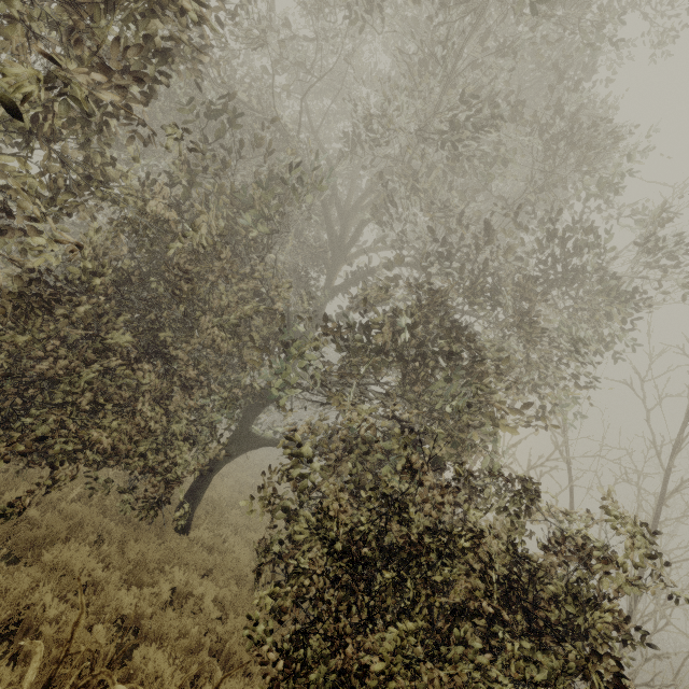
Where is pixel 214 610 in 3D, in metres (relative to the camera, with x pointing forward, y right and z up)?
(5.74, -2.16, -4.44)

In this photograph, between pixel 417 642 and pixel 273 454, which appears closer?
pixel 417 642

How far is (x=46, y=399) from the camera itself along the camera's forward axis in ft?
17.5

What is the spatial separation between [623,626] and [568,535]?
0.68 m

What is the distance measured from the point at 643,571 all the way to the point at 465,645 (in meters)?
6.01

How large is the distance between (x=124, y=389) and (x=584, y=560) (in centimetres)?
683

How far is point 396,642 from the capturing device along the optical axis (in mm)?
2588

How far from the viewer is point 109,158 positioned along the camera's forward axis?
15.3ft

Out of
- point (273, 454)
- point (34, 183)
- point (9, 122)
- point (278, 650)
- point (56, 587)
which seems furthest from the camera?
point (273, 454)

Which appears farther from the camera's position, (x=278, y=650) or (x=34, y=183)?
(x=34, y=183)

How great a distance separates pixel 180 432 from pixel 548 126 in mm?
9234

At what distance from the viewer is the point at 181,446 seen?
22.1 ft

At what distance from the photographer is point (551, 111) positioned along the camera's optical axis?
10336 mm

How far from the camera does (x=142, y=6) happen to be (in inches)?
104

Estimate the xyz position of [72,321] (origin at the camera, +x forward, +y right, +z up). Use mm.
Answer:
(4336, -3421, 291)

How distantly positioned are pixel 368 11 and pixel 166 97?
188 inches

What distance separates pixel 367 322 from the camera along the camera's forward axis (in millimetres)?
5449

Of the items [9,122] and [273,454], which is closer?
[9,122]

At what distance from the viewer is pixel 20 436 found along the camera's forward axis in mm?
4250

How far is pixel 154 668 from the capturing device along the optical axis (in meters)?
4.15

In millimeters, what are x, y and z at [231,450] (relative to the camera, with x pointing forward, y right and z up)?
(8648, -2824, -2662)

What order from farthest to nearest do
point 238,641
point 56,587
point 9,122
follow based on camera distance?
point 238,641 → point 56,587 → point 9,122

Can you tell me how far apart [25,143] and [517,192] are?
1143 centimetres
